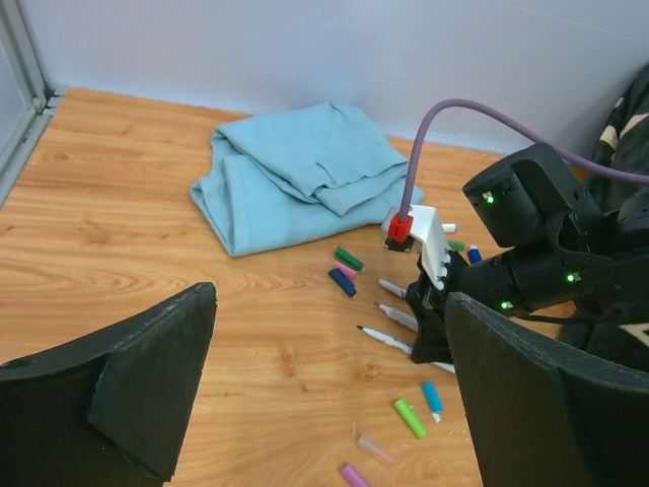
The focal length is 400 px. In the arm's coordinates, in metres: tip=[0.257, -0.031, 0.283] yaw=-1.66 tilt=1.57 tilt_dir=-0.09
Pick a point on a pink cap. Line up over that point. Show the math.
Pink cap: at (348, 271)
Where the gripper would land: (260, 458)
Error right in the image ≈ 0.080 m
Error up in the image ≈ 0.215 m
Image right, in the arm's axes = (cos(yaw), sin(yaw)) = (cos(-1.66), sin(-1.66)) = (-0.089, -0.996)
Image up, in the arm's axes = (-sin(yaw), cos(yaw)) = (0.996, -0.089)
Move = error right × image right + error up × image up = 0.080 × (-0.089, -0.996) + 0.215 × (0.996, -0.089) = (0.207, -0.099) m
New position = tip + move = (0.257, -0.031) + (0.207, -0.099) = (0.464, -0.130) m
Length of the move = √(0.207² + (-0.099)²) = 0.229 m
Lined up to begin with (within 0.02 m)? 0.229 ≥ 0.02, so no
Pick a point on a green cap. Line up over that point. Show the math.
Green cap: at (402, 405)
Where the gripper would land: (260, 458)
Error right in the image ≈ 0.137 m
Error up in the image ≈ 0.057 m
Image right, in the arm's axes = (cos(yaw), sin(yaw)) = (cos(-1.66), sin(-1.66)) = (-0.089, -0.996)
Image up, in the arm's axes = (-sin(yaw), cos(yaw)) = (0.996, -0.089)
Move = error right × image right + error up × image up = 0.137 × (-0.089, -0.996) + 0.057 × (0.996, -0.089) = (0.045, -0.142) m
New position = tip + move = (0.257, -0.031) + (0.045, -0.142) = (0.302, -0.173) m
Length of the move = √(0.045² + (-0.142)²) = 0.149 m
Lined up to begin with (within 0.02 m)? 0.149 ≥ 0.02, so no
